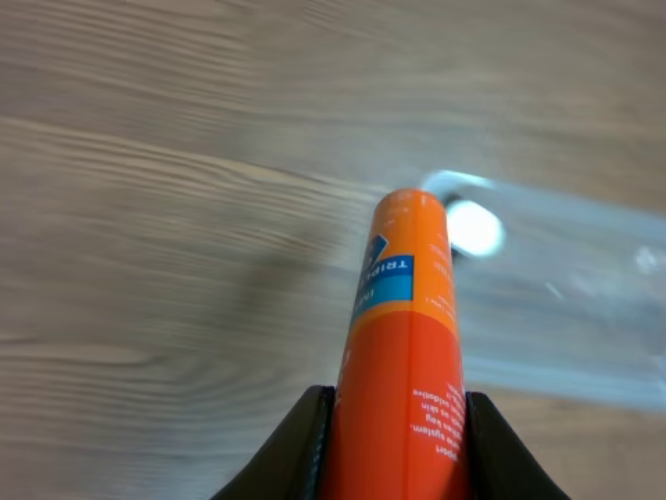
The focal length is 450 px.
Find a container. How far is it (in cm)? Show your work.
Position in the image: (634, 310)
Endpoints: (594, 400), (632, 209)
Size in pixels = sqrt((632 - 594)^2 + (400 - 209)^2) = 195 px
Physical size: about 18.2 cm
Depth = focal length * physical size / size in pixels = 450 * 18.2 / 195 = 42.0 cm
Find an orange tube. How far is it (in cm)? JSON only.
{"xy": [397, 450], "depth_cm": 7.0}
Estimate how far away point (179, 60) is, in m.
0.351
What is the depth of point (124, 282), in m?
0.348
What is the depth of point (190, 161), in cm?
35.4
